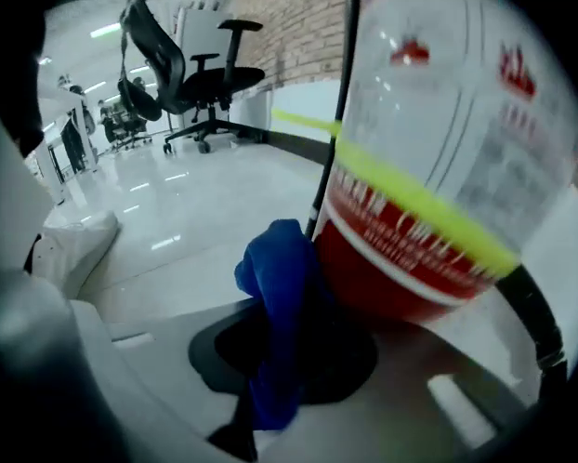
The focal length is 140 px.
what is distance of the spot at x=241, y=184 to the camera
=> 332 millimeters
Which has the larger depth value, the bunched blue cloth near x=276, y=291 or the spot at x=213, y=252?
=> the spot at x=213, y=252
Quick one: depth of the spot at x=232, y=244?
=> 186 millimeters
